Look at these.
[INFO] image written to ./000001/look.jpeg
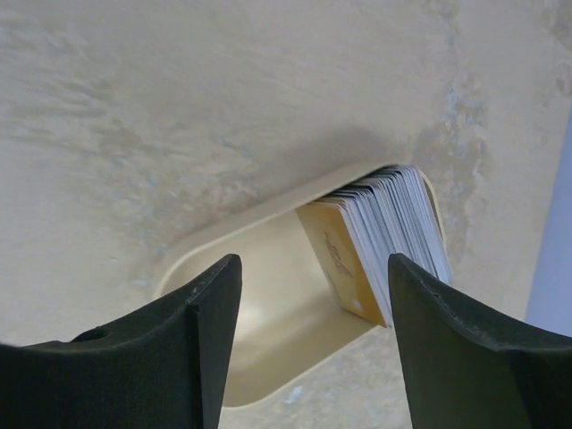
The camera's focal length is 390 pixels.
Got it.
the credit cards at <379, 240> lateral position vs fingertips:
Right by 3.7 centimetres
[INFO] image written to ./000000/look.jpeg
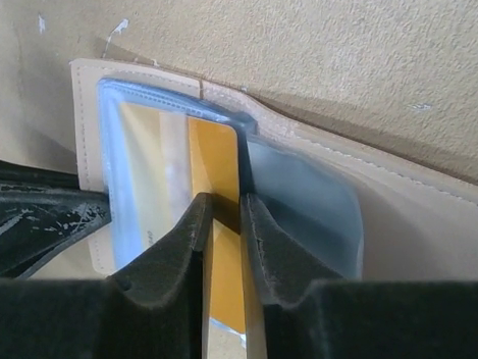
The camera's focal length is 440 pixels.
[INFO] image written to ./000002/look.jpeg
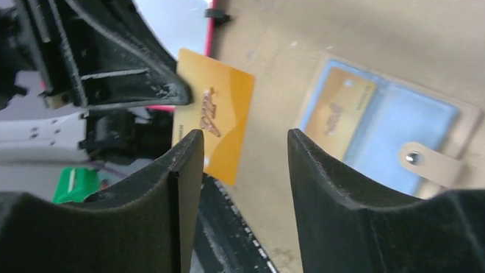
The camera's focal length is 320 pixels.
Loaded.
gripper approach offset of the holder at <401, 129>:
7.0 centimetres
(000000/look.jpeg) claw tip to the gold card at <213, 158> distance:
1.6 centimetres
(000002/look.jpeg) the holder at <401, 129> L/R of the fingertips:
Right
